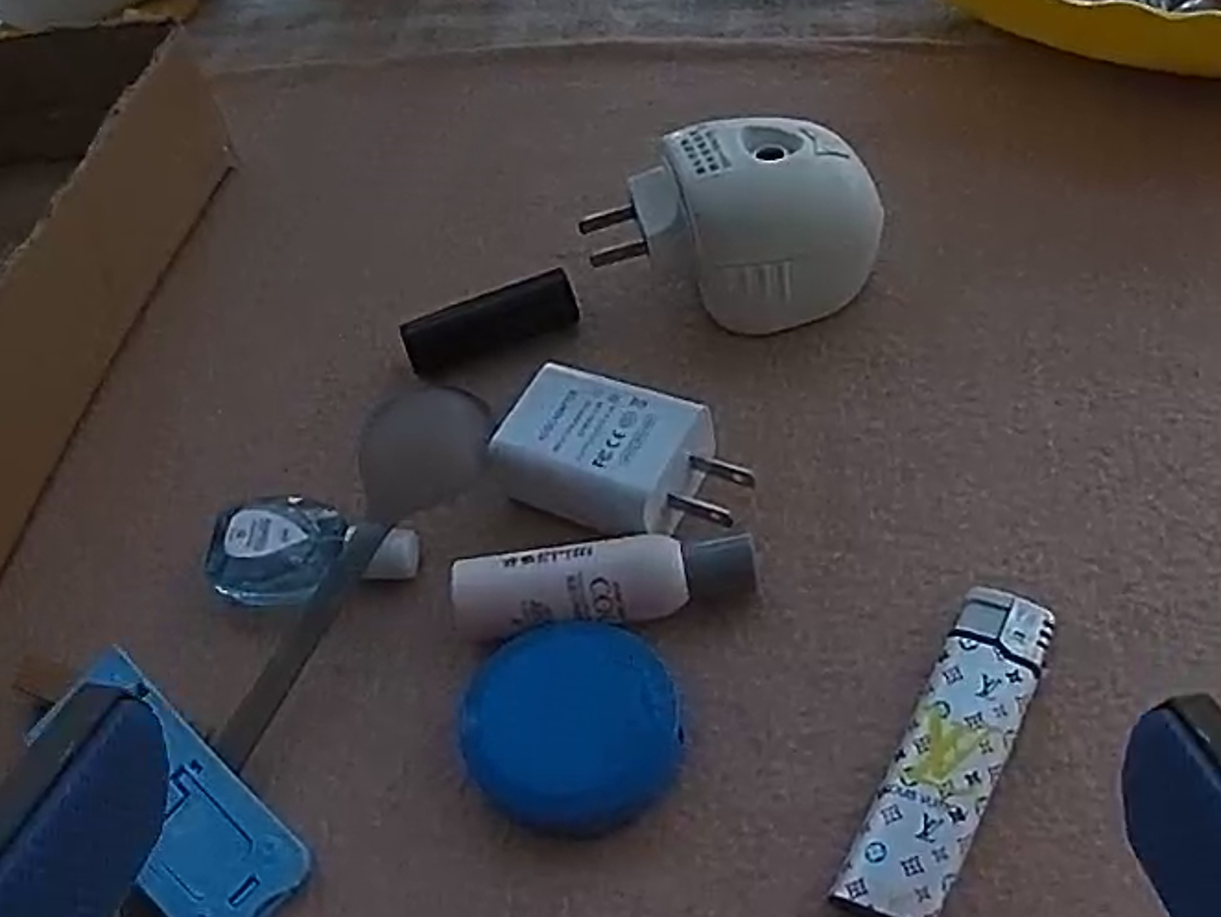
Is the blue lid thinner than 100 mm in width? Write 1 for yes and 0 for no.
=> 1
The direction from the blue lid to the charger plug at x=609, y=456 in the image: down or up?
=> up
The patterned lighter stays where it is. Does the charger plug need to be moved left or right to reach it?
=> right
